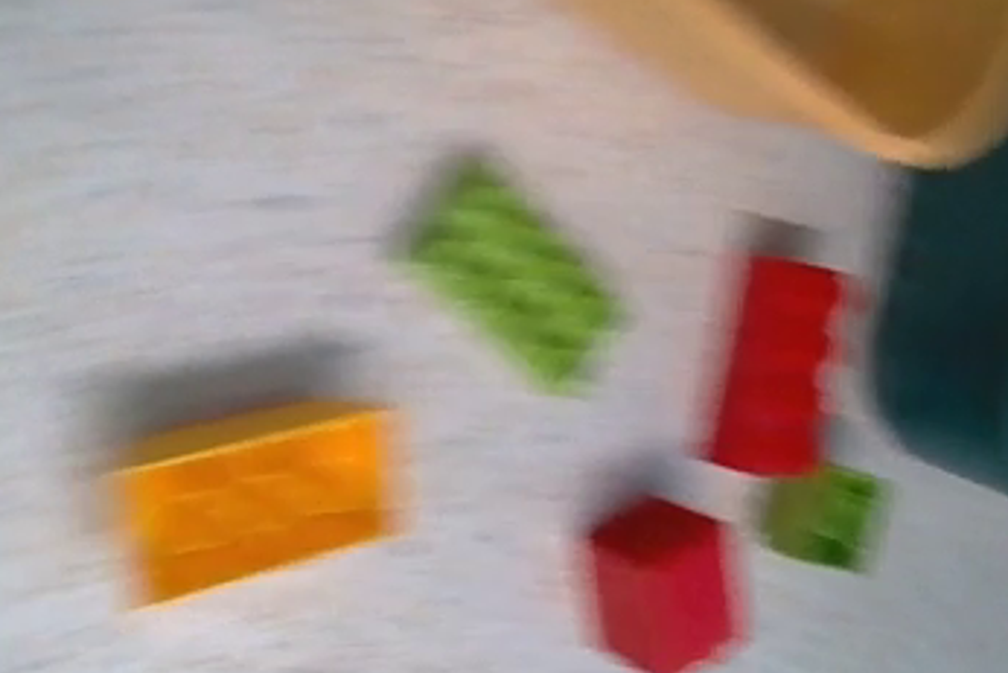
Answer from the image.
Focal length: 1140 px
When shrinking the frame from the left edge only, which survives the crop longest, the yellow lego at (x=237, y=496) or the green lego at (x=482, y=249)?
A) the yellow lego
B) the green lego
Answer: B) the green lego
The arm must reach the green lego at (x=482, y=249), starting from the yellow lego at (x=237, y=496); which direction across the image is that, right or left?
A) right
B) left
Answer: A) right
